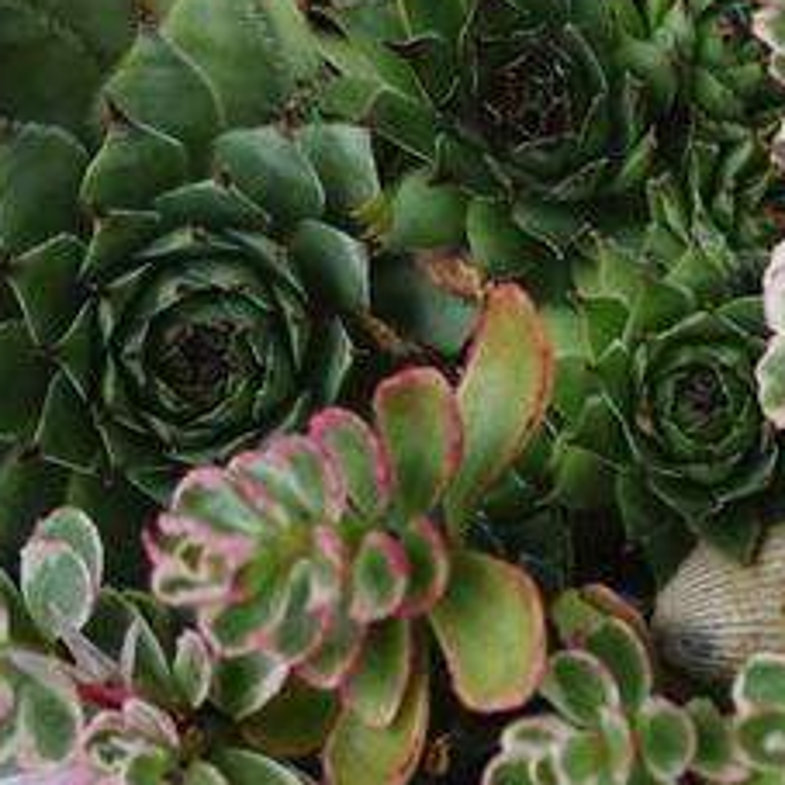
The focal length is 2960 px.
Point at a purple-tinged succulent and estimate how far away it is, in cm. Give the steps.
Pixel: (371, 548)
Edges: (274, 669), (544, 333)
Apparent span = sqrt((544 - 274)^2 + (669 - 333)^2) = 431 px
Real span: about 4.7 cm
Distance from the camera = focal length * real span / apparent span = 2960 * 4.7 / 431 = 32.3 cm
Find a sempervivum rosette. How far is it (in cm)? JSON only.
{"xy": [171, 261], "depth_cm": 35.4}
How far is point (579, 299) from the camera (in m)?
0.374
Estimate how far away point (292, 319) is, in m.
0.354
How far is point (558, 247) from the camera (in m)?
0.369
